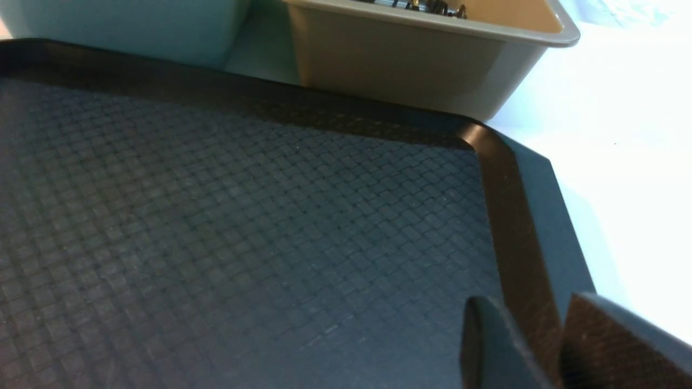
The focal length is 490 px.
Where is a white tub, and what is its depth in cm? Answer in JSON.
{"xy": [419, 60], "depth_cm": 35.5}
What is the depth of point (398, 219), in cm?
29.6
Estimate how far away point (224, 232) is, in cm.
27.1
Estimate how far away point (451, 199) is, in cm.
31.6
